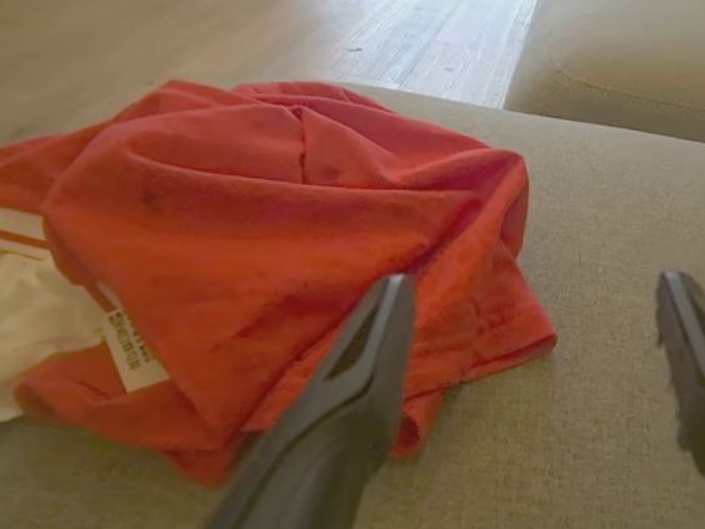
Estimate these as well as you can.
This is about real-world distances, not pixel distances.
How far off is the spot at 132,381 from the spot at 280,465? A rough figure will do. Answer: I'd say 147 mm.
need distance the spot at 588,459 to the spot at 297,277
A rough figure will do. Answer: I'd say 117 mm.
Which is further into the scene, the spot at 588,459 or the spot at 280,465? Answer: My answer is the spot at 588,459.
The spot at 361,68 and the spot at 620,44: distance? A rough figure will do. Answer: The distance is about 881 mm.
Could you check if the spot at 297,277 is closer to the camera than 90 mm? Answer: No
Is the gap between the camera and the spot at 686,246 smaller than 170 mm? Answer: No
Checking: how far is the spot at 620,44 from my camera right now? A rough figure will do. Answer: It's 617 mm away.
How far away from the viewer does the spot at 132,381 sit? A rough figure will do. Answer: It's roughly 212 mm from the lens.
